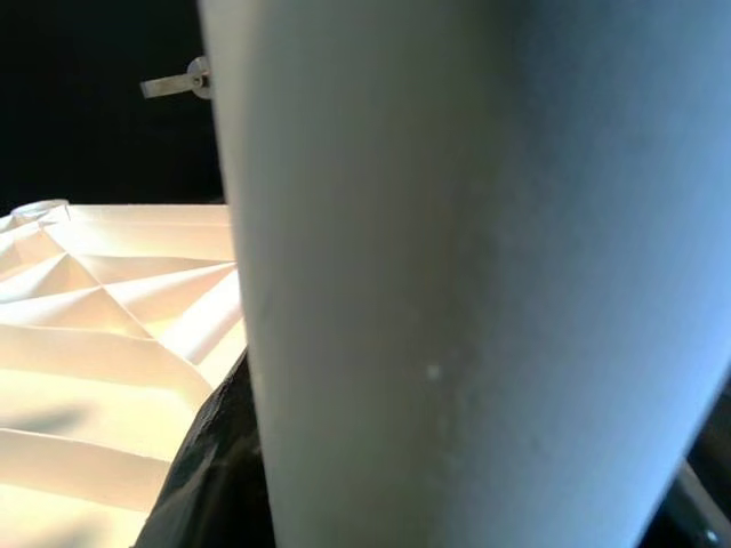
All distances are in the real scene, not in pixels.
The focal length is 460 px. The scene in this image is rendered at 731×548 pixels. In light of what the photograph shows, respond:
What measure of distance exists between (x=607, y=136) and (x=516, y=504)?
0.047 m

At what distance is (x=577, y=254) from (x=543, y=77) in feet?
0.065

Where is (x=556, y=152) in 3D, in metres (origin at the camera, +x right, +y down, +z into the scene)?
(0.021, -0.013, 0.050)

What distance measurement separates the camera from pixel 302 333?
64mm

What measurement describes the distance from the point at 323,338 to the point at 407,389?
0.042ft

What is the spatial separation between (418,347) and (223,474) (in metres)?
0.031

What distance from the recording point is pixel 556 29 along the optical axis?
0.158ft

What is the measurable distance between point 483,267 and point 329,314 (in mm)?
21

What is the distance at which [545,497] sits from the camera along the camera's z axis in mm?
61

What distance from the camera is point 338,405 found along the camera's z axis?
0.205ft

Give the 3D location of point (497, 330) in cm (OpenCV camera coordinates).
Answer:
(1.6, 0.7, 5.5)

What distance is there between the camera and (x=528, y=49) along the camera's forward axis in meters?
0.049

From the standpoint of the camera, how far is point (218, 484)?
6.0 centimetres

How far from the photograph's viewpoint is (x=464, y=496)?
0.060 meters

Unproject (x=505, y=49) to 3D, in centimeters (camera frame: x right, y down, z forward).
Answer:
(1.5, -2.3, 4.9)

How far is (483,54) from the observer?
5.0 centimetres

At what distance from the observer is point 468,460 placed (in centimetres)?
5.9
